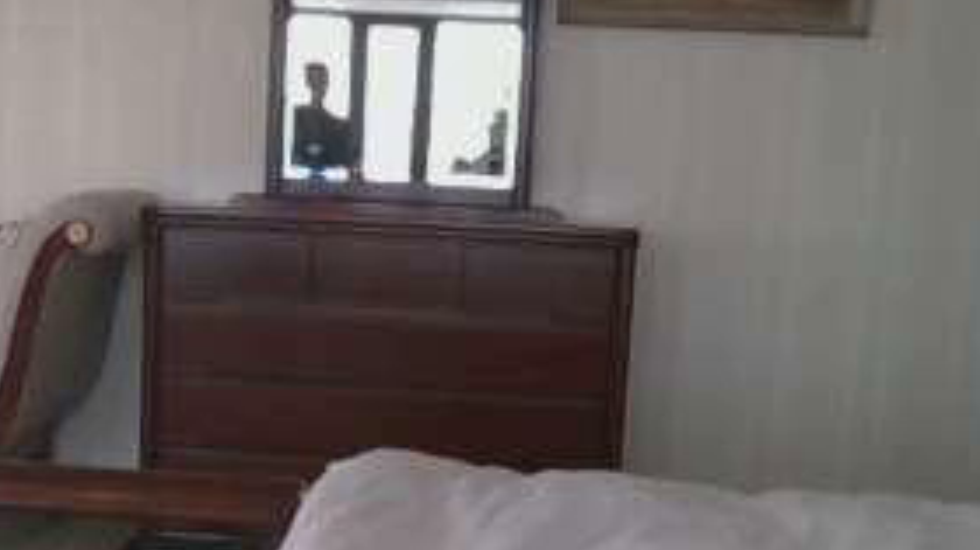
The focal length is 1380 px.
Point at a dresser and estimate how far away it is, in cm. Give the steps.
Location: (320, 331)
Endpoints: (148, 336), (628, 336)
Span in the image = 628 - 148 = 480 px
Actual span ≈ 111.9 cm
Distance = focal length * actual span / span in the image = 1380 * 111.9 / 480 = 321.7 cm
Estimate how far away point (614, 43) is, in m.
3.581
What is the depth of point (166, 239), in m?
3.215
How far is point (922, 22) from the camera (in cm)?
353.8
